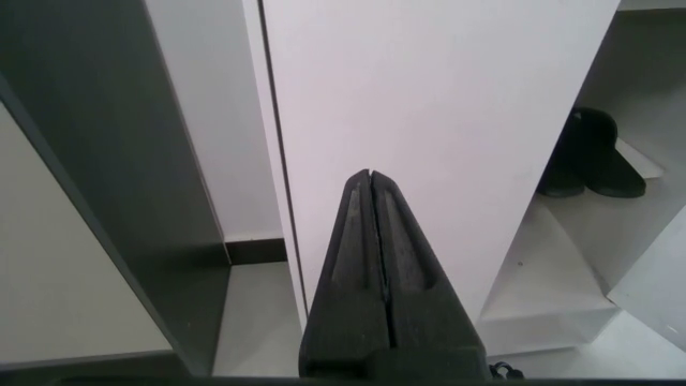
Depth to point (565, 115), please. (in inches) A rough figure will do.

12 in.

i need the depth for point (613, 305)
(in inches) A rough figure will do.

22 in.

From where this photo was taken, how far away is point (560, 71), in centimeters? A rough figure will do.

28 cm.

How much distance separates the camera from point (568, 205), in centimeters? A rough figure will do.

66 cm.

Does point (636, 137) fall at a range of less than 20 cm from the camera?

Nope.

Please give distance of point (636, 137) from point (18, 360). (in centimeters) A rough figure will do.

96 cm.

